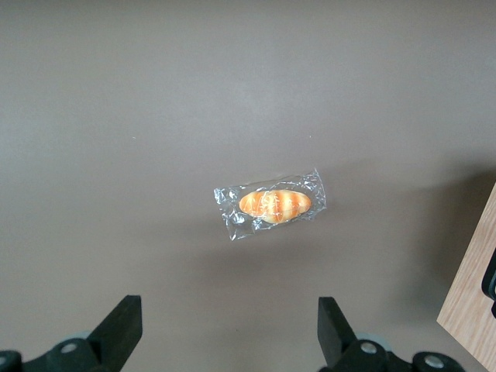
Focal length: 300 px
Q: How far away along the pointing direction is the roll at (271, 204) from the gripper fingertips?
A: approx. 37.4 centimeters
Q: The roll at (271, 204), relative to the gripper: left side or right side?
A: right
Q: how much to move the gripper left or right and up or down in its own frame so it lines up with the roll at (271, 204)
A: right 5.3 centimeters, then down 3.7 centimeters
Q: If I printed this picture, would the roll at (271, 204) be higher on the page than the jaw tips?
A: yes
